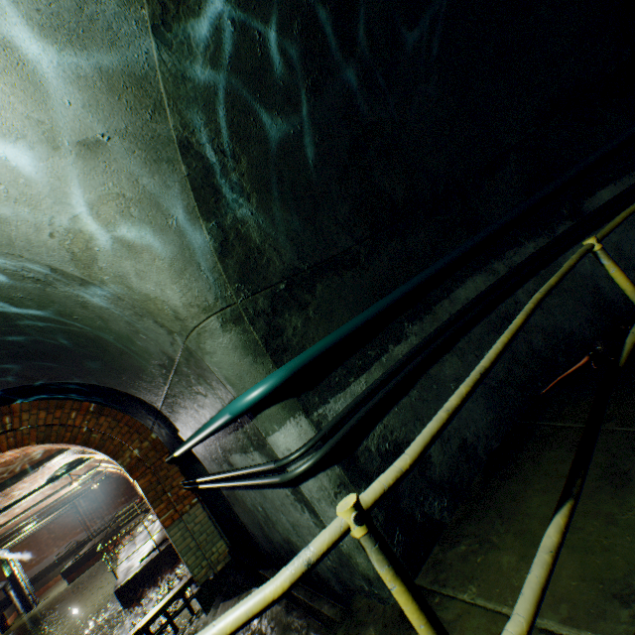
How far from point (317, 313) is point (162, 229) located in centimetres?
126

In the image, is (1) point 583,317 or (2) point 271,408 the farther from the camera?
(1) point 583,317

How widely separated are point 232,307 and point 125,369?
7.16 feet

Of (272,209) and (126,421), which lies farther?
(126,421)

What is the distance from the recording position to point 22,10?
4.50 ft

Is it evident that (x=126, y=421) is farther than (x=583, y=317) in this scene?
Yes

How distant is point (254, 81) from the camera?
2180 millimetres

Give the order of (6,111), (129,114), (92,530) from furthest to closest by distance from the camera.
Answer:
(92,530)
(129,114)
(6,111)

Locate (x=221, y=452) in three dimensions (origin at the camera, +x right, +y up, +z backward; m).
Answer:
(-1.00, -1.42, -3.33)

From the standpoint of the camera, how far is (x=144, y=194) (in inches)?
75.1

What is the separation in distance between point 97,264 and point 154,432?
4.65 meters

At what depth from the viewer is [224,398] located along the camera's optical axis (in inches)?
96.9

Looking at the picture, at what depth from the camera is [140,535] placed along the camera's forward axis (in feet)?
53.6

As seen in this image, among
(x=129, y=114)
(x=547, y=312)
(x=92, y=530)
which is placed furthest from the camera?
(x=92, y=530)

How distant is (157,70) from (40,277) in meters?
1.61

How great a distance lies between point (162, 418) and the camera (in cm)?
452

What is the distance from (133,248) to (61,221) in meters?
0.39

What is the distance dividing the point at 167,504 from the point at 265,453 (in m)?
4.49

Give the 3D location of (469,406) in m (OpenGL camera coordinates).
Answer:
(1.40, -0.82, -2.92)

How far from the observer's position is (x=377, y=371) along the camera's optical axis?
2680 mm

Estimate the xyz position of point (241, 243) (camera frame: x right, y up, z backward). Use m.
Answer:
(-0.56, 0.54, -2.32)

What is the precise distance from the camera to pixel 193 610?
5348 mm

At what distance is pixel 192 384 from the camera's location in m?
2.79
